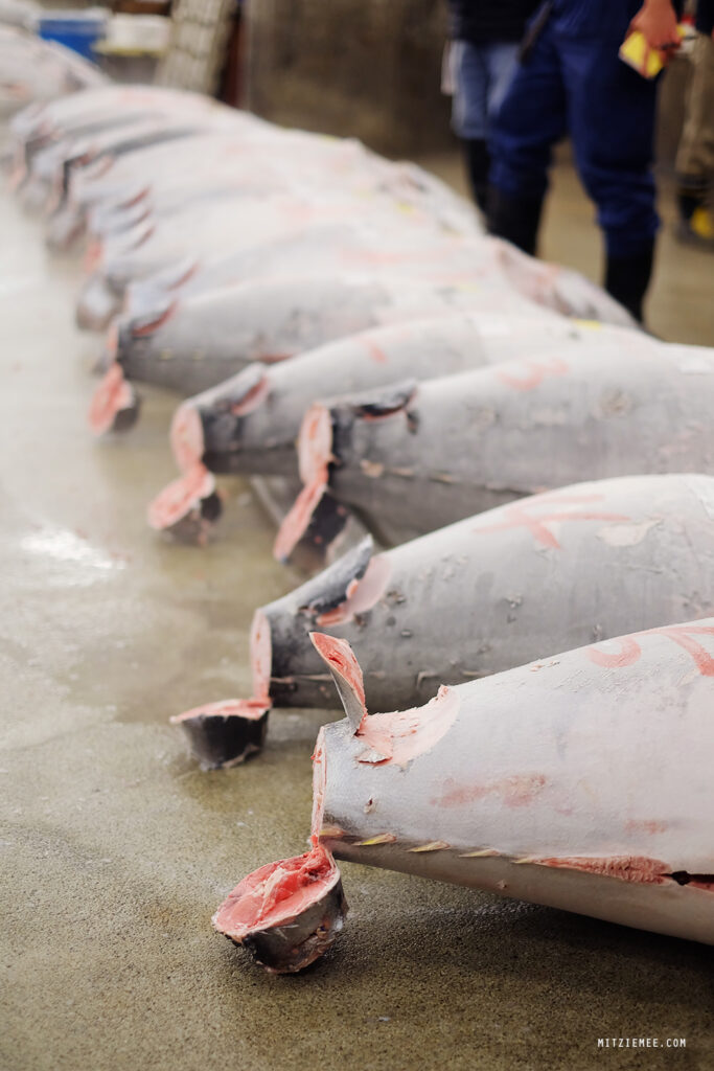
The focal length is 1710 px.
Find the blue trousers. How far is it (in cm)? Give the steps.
Location: (592, 124)
Endpoints: (547, 24), (628, 255)
Apparent span = √((628 − 547)² + (255 − 24)²) = 245 px
Physical span ≈ 69.7 cm
Depth = focal length × physical span / apparent span = 1710 × 69.7 / 245 = 486.5 cm
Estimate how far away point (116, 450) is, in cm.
449.1
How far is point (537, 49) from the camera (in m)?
5.05
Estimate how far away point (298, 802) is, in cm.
313.3
